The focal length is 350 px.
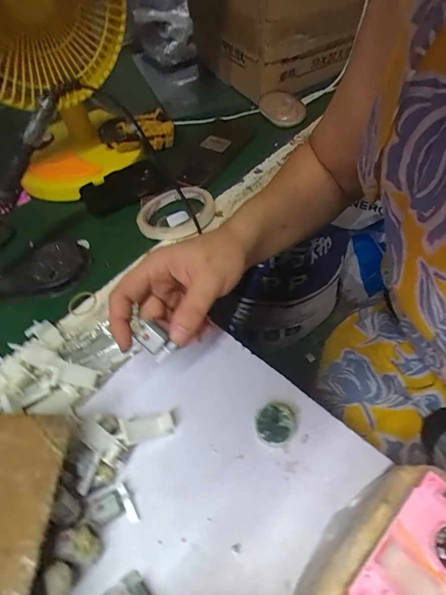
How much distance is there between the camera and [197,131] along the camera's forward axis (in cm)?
59.1

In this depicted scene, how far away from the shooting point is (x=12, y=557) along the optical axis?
218 millimetres

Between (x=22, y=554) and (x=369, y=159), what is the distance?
0.358 metres

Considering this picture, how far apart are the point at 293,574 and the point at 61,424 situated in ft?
0.661

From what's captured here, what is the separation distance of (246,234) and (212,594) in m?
0.272

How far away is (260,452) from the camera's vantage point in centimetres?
30.0

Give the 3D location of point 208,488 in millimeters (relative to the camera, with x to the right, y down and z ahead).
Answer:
(-12, 156, 289)

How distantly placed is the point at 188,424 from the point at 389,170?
262 millimetres

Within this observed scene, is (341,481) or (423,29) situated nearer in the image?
(423,29)

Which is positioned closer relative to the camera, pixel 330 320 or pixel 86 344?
pixel 86 344

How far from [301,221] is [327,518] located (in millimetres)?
276

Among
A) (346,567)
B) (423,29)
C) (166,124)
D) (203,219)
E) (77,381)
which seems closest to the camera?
(423,29)

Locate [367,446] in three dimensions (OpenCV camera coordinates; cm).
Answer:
(12.0, 12.3, 29.3)

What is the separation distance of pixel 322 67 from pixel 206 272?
54.5cm

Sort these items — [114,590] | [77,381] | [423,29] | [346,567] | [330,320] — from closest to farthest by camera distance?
[423,29]
[346,567]
[114,590]
[77,381]
[330,320]

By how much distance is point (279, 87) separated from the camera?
23.52 inches

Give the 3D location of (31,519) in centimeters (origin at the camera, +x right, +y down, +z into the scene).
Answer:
(-12.4, 14.3, 22.8)

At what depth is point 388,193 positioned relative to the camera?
0.259 meters

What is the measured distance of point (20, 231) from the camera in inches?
18.18

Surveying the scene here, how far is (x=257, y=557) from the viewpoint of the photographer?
262 mm

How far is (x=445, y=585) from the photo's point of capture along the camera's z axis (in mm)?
221

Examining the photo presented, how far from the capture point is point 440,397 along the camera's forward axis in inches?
13.69

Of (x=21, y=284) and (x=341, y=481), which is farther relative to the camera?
(x=21, y=284)
